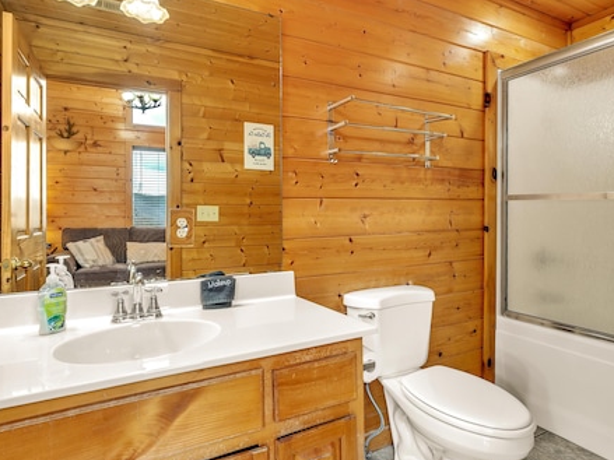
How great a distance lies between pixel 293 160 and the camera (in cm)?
165

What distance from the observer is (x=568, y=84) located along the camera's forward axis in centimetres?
198

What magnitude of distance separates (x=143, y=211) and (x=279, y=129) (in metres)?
0.62

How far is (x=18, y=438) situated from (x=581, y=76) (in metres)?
2.50

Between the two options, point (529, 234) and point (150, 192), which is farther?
point (529, 234)

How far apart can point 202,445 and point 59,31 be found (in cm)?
133

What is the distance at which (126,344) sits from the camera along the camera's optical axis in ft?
3.88

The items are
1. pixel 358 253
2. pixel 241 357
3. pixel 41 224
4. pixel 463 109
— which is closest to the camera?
pixel 241 357

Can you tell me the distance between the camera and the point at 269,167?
1591 mm

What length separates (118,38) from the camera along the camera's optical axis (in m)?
1.32

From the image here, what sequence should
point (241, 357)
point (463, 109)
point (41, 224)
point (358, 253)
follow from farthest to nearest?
1. point (463, 109)
2. point (358, 253)
3. point (41, 224)
4. point (241, 357)

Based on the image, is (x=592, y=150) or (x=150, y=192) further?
(x=592, y=150)

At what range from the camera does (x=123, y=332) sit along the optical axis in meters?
1.18

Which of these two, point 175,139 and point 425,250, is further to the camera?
point 425,250

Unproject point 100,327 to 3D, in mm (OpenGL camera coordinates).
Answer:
(-620, -291, -1161)

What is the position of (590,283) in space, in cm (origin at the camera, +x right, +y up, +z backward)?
(135, -25, -193)

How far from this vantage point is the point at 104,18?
1.29 metres

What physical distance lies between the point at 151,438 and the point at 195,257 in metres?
0.71

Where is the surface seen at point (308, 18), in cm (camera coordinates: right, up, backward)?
(0, 90, -166)

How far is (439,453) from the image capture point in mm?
1510

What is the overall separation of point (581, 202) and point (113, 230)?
6.83ft

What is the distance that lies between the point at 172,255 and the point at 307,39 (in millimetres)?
1052

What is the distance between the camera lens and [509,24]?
2312 millimetres
